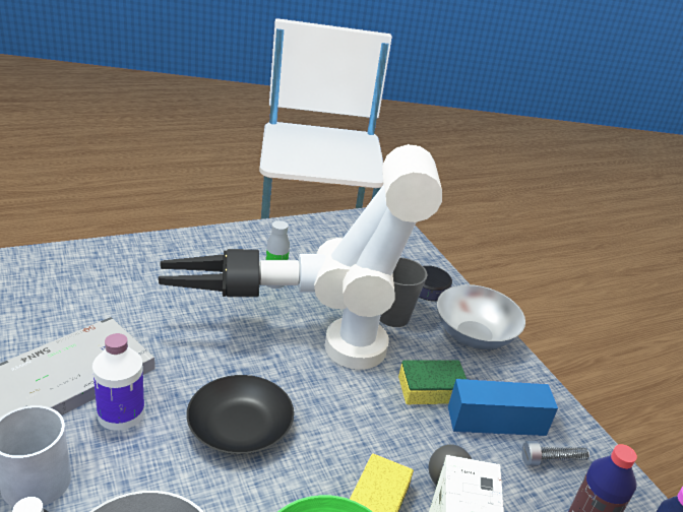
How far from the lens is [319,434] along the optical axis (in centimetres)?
107.6

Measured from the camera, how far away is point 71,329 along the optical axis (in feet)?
3.960

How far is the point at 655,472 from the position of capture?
202.9 cm

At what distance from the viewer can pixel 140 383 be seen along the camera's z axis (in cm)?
102.3

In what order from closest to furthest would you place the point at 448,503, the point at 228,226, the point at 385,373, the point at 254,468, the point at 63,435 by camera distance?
the point at 448,503, the point at 63,435, the point at 254,468, the point at 385,373, the point at 228,226

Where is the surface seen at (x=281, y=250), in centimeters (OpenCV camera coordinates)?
(-11.5, -1.0, 132.3)

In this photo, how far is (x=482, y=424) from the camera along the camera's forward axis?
110.5 centimetres

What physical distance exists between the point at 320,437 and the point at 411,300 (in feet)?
1.076

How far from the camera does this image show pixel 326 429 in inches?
42.78

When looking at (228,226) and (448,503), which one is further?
(228,226)

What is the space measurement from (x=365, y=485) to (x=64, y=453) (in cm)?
40.0

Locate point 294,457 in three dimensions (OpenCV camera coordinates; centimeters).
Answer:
(-7.0, 30.1, 103.3)

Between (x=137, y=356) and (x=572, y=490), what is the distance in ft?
2.246

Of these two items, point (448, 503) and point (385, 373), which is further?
point (385, 373)

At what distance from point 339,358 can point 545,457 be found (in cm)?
37.6

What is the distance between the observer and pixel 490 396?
1.096 m

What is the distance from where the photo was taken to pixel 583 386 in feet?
7.593

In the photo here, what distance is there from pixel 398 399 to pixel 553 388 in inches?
11.58

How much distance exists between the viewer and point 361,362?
3.917 feet

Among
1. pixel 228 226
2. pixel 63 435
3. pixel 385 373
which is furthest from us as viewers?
pixel 228 226

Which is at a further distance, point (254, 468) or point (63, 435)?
point (254, 468)

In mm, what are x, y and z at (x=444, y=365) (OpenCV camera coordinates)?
(179, 189, 1185)

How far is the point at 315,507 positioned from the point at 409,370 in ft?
1.048
